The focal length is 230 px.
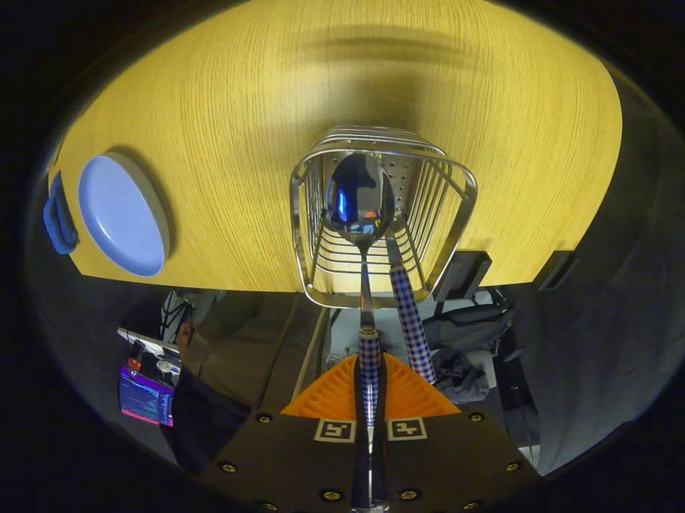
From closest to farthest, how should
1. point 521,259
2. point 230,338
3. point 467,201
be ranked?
point 467,201 < point 521,259 < point 230,338

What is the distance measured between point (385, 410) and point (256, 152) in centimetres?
21.5

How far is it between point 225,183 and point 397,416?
0.233m

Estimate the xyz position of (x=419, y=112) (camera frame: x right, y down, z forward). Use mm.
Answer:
(53, -125, 137)

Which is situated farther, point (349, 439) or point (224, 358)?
point (224, 358)

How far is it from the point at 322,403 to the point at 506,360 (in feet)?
3.563

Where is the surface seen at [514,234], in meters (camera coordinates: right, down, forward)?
(0.191, -0.031, 0.211)

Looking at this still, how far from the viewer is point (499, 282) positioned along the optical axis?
10.69 inches

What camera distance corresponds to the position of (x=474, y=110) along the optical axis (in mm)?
126

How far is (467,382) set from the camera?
768mm

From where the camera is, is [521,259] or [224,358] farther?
[224,358]

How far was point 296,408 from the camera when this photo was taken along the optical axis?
3.04 inches

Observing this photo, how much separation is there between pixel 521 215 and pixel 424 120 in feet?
0.504

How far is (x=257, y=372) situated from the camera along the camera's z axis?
1.147 feet

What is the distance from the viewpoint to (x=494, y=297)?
97.1 centimetres

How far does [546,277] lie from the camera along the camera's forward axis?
0.794 feet

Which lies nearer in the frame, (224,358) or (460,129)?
(460,129)

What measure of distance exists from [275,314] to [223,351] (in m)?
0.154

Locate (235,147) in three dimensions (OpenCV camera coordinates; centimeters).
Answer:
(-9.4, -10.6, 16.5)

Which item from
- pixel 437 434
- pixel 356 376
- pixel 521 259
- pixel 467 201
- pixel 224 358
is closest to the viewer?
pixel 437 434

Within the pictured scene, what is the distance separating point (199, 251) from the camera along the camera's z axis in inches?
10.06

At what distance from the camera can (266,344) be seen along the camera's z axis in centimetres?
41.2
